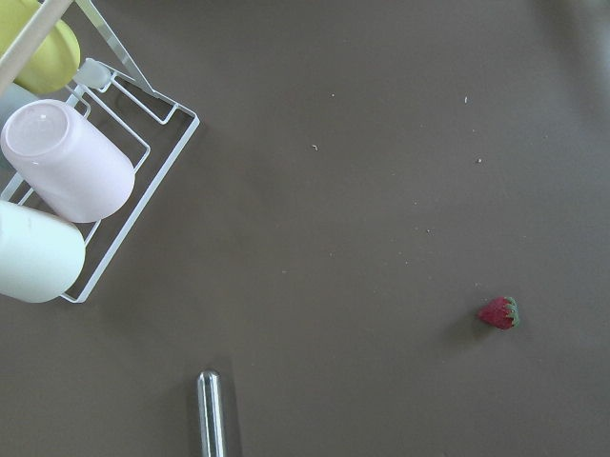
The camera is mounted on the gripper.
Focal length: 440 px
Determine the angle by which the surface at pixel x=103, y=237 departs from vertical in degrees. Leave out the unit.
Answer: 89
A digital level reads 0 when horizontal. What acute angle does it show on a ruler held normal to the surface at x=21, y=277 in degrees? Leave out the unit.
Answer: 18
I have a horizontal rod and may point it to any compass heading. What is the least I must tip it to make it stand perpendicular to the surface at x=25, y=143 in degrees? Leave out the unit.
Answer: 86
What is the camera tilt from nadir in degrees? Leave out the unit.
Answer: 11
